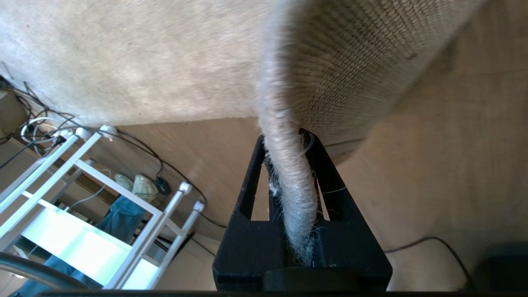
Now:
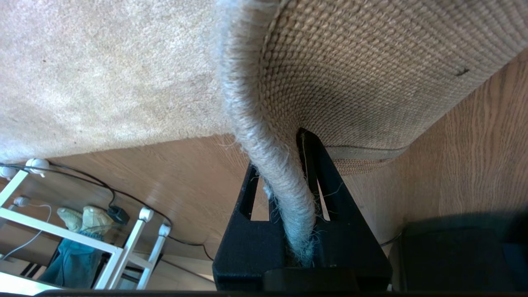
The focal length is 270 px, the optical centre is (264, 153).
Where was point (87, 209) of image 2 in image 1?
[138, 177]
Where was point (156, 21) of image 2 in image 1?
[214, 18]
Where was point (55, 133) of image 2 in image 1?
[127, 104]
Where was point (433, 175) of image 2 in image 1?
[442, 177]
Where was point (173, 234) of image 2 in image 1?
[206, 213]
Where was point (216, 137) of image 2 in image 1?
[250, 119]
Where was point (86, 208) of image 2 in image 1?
[137, 176]
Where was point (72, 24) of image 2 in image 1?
[154, 17]
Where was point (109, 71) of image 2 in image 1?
[174, 55]
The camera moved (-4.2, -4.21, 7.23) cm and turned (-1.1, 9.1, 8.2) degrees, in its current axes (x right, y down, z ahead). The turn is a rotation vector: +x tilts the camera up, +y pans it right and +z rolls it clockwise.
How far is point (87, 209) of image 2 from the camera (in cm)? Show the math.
In image 1: (138, 177)
Lens distortion: small
Without the rotation = (138, 177) rotated by (1.1, -9.1, -8.2) degrees = (87, 196)
Parallax in y = 196 - 209 = -13 px
Pixels from centre = 196 - 153 = 43 px
Depth = (focal length * move down - pixels from centre * move ahead) / parallax = (270 * (-4.21) - 43 * 7.23) / (-13) = (-1136.7 - 310.89) / (-13) = -1447.59 / (-13) = 111.4 cm
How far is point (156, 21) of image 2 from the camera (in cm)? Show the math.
In image 1: (214, 18)
Lens distortion: small
Without the rotation = (214, 18) rotated by (1.1, -9.1, -8.2) degrees = (147, 17)
Parallax in x = 147 - 156 = -9 px, too small to triangulate
Depth: about 29.9 cm
